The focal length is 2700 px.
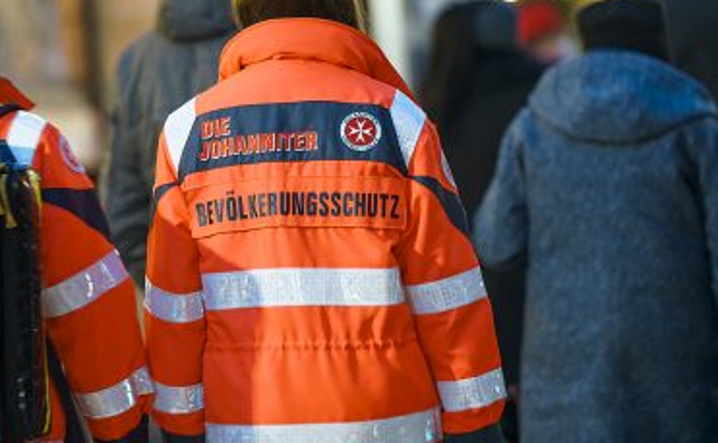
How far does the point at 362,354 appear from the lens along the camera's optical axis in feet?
16.0

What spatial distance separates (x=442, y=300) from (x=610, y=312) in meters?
1.35

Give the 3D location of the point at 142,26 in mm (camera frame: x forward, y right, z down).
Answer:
(16187, -1303, -1176)

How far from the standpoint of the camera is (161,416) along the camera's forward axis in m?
5.03

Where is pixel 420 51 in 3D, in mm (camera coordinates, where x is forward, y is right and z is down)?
(22916, 523, -1442)

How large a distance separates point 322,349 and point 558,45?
517 centimetres

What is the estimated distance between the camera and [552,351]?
627 centimetres

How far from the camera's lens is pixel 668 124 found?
617 cm

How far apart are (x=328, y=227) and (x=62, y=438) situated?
2.06 feet

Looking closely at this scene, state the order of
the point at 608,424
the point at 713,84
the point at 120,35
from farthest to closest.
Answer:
the point at 120,35
the point at 713,84
the point at 608,424

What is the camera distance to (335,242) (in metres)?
4.91

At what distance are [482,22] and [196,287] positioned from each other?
3661 millimetres

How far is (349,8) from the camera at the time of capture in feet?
16.9

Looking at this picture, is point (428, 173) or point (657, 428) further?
point (657, 428)

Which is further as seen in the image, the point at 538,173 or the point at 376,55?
the point at 538,173

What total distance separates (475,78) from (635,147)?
2.46 m

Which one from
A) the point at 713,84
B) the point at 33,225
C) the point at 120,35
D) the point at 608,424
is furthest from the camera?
the point at 120,35

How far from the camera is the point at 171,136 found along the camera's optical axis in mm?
5101

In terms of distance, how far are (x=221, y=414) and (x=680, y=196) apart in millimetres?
1619

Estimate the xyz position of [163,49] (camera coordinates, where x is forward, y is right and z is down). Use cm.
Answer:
(648, -47, -42)

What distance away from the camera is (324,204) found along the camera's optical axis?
4.91m

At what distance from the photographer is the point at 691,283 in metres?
6.20
